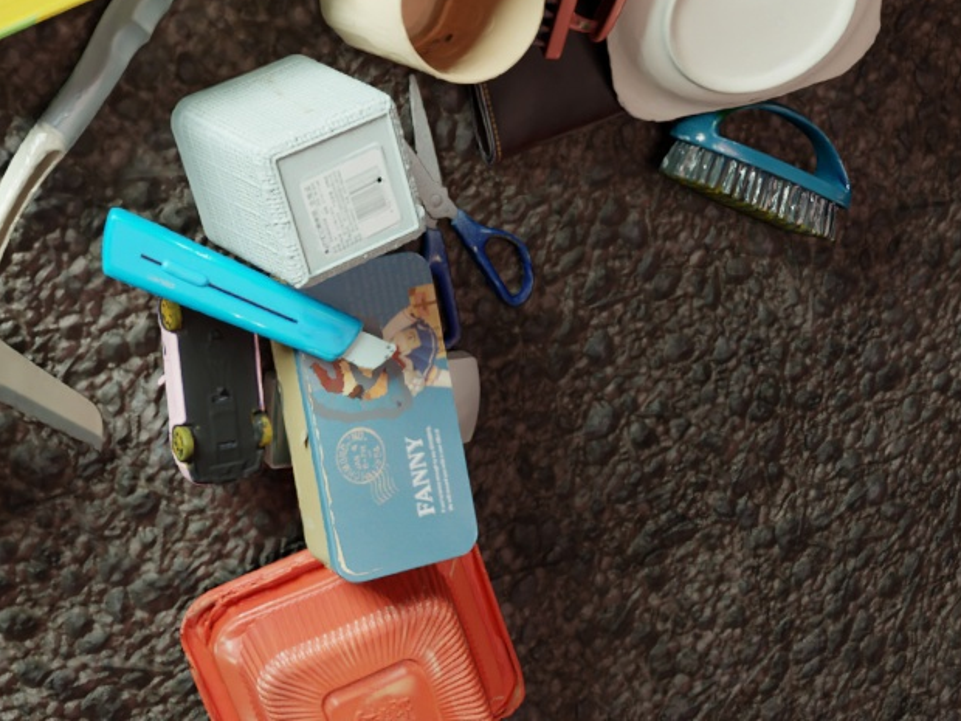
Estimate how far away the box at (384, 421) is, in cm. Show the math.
Edge pixels: (345, 271), (399, 572)
Physical size parallel to the image plane ≈ 16.8 cm
Size in the image = √((399 − 345)² + (572 − 271)²) = 306 px
Focal length ≈ 1420 px
Distance from the camera = focal length × physical size ÷ size in the image = 1420 × 16.8 ÷ 306 = 78.0 cm
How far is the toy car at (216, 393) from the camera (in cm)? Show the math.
Edge pixels: (208, 317), (224, 483)
Physical size parallel to the image plane ≈ 9.2 cm
Size in the image = √((224 − 208)² + (483 − 317)²) = 167 px
Distance from the camera = focal length × physical size ÷ size in the image = 1420 × 9.2 ÷ 167 = 78.2 cm
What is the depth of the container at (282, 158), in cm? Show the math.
Edge pixels: (266, 65), (335, 274)
Physical size parallel to the image plane ≈ 11.4 cm
Size in the image = √((335 − 266)² + (274 − 65)²) = 220 px
Distance from the camera = focal length × physical size ÷ size in the image = 1420 × 11.4 ÷ 220 = 73.6 cm
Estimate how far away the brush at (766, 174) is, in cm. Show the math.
Edge pixels: (670, 128), (850, 204)
Physical size parallel to the image plane ≈ 12.3 cm
Size in the image = √((850 − 670)² + (204 − 128)²) = 195 px
Distance from the camera = focal length × physical size ÷ size in the image = 1420 × 12.3 ÷ 195 = 89.6 cm
